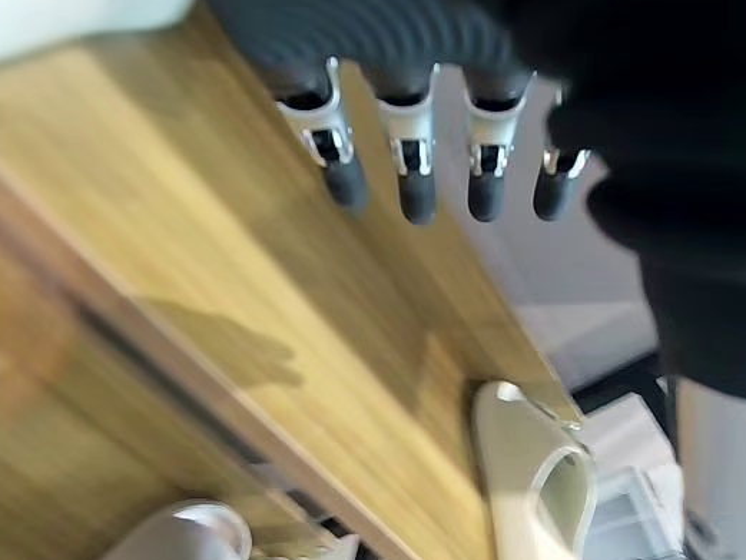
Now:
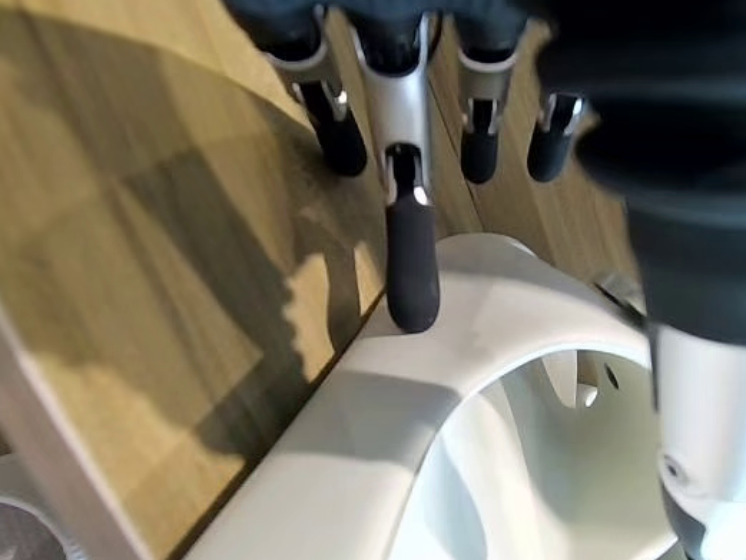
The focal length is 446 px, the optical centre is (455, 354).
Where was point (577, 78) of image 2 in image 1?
on the gripper
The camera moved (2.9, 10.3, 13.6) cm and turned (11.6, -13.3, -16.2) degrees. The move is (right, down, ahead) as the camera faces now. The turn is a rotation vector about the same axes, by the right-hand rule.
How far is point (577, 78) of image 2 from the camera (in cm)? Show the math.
Same point in image 1: it moves with the camera, so can't triangulate
Depth ≈ 6.2 cm
